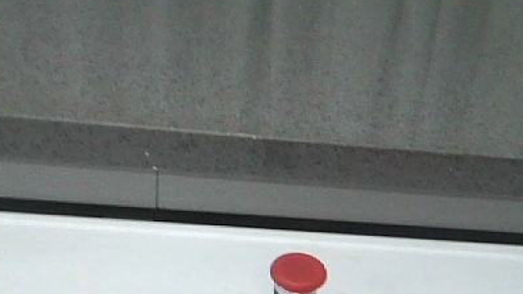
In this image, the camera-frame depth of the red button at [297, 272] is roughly 43 centimeters.
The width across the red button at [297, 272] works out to 4 centimeters.
